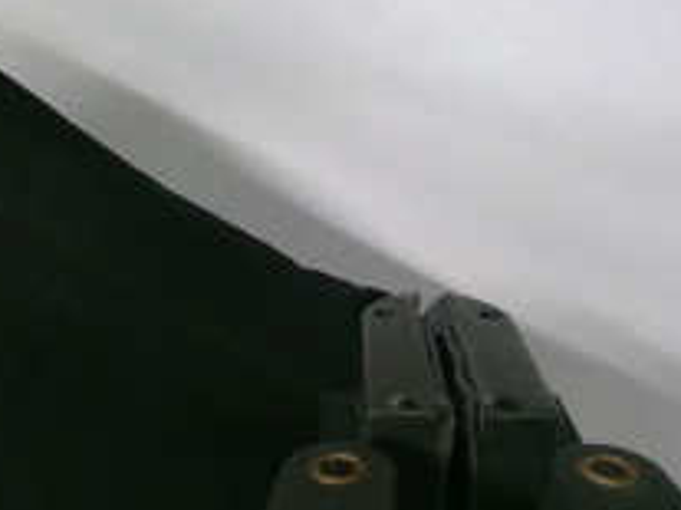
> Of pixel (93, 8) and pixel (8, 432), which has the smaller depth?
pixel (8, 432)
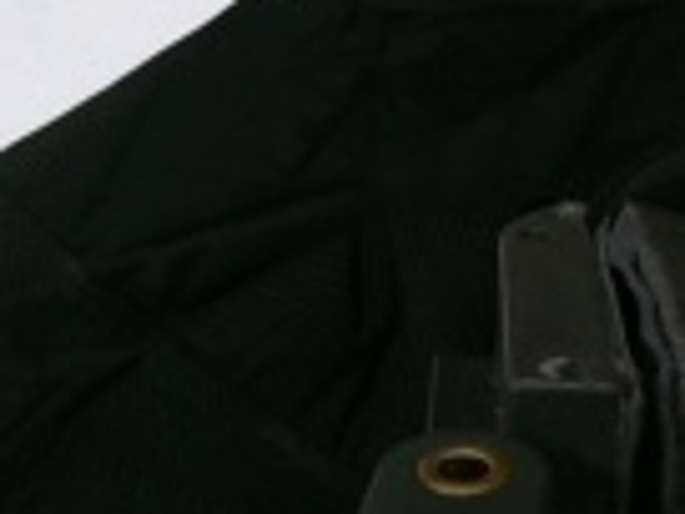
> Of pixel (78, 12) and pixel (113, 370), which has the smaller depth?
pixel (113, 370)
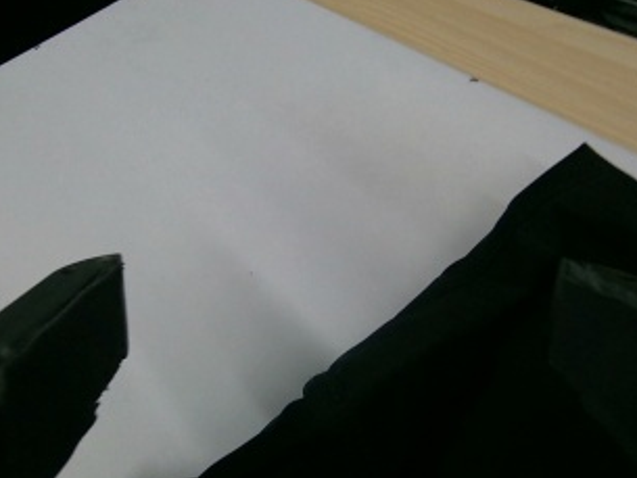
> Of pixel (297, 55) and pixel (473, 466), which has the smaller depth?
pixel (473, 466)
